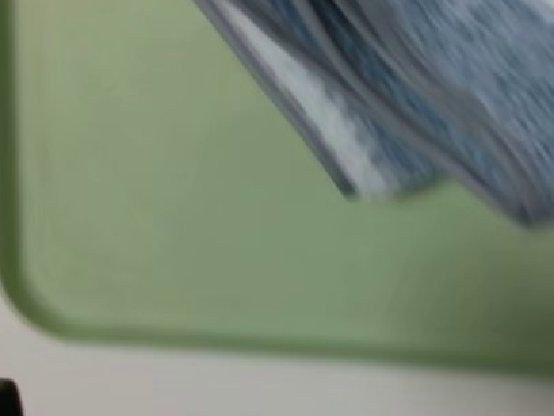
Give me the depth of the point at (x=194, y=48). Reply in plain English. From where the picture was taken, the point at (x=194, y=48) is about 309 mm away.
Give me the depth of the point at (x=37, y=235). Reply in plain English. From where the picture was taken, the point at (x=37, y=235) is about 335 mm away.
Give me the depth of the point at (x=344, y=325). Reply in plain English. From where the picture was taken, the point at (x=344, y=325) is about 319 mm away.
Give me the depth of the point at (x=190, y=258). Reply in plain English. From where the picture was taken, the point at (x=190, y=258) is about 326 mm away.
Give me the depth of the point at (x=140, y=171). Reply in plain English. From where the picture was taken, the point at (x=140, y=171) is about 322 mm away.
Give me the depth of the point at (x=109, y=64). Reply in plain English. From where the picture was taken, the point at (x=109, y=64) is about 316 mm away.
